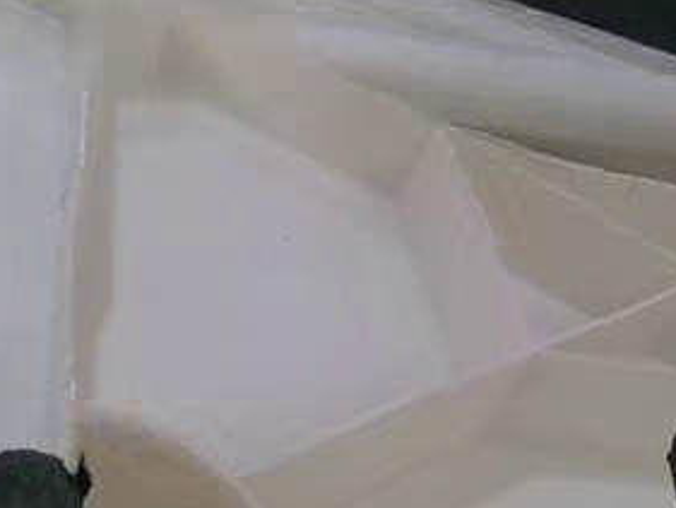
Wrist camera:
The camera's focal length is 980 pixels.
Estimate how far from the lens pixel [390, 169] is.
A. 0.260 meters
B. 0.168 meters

A

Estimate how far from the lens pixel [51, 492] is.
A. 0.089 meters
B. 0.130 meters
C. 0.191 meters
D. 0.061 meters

A

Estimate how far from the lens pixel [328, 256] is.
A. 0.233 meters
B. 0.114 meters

A

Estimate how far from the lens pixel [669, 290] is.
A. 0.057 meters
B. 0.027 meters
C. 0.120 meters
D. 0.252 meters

D

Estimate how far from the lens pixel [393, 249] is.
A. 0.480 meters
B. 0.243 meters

B

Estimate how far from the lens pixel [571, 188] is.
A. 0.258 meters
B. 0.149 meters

A

